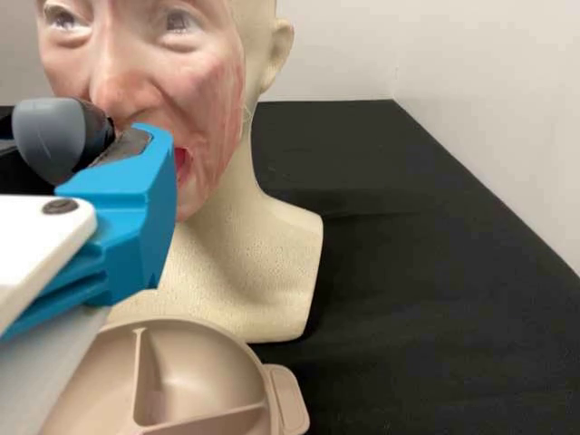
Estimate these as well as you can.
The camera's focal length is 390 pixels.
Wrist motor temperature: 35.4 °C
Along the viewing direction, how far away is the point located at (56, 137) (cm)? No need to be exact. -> 9 centimeters.
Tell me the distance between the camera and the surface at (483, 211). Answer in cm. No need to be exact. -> That's 50 centimeters.
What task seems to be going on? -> It looks like a practice run at feeding a mannequin.
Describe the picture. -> A blue and white gripper holds a rounded grey object near the mouth of a mannequin head with a realistic face, with a beige divided dish in front of it and black cloth underneath.
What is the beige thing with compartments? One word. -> Plate
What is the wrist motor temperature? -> 35.4 °C
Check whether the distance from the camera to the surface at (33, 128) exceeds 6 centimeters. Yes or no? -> yes
